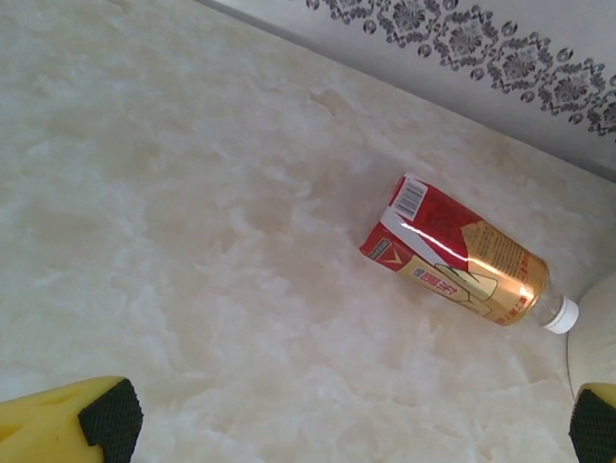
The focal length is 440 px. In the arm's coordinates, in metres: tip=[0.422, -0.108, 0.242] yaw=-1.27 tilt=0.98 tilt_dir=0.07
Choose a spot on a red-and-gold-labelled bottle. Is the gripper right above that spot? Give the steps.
Red-and-gold-labelled bottle: at (454, 266)
Where the gripper would land: (237, 448)
Offset right in the picture ≈ 0.133 m
Offset up in the picture ≈ 0.123 m
Picture right, in the arm's axes = (cos(yaw), sin(yaw)) = (cos(-1.27), sin(-1.27)) = (0.296, -0.955)
Picture up, in the arm's axes = (-sin(yaw), cos(yaw)) = (0.955, 0.296)
Move = offset right × picture right + offset up × picture up = 0.133 × (0.296, -0.955) + 0.123 × (0.955, 0.296) = (0.157, -0.091) m
Target = tip + move = (0.422, -0.108) + (0.157, -0.091) = (0.579, -0.199) m
Length of the move = √(0.157² + (-0.091)²) = 0.181 m
Lined up (within 0.02 m)? 0.181 ≥ 0.02, so no
